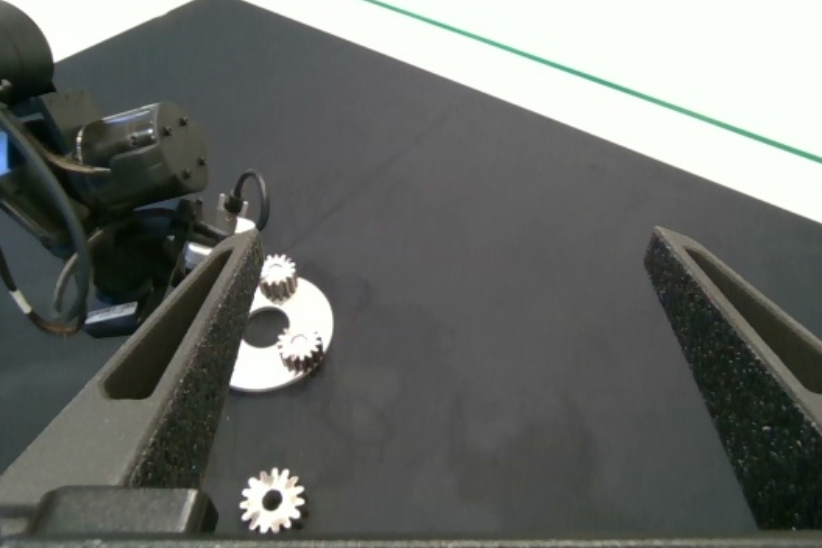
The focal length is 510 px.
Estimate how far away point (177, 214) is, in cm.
34.8
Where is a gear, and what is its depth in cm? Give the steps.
Location: (273, 494)
Edge pixels: (242, 501), (304, 501)
Apparent size = 304 - 242 = 62 px
Actual size ≈ 5.1 cm
Depth = focal length * actual size / apparent size = 510 * 5.1 / 62 = 42.0 cm
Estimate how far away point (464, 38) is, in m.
0.918
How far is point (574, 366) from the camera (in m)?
0.509
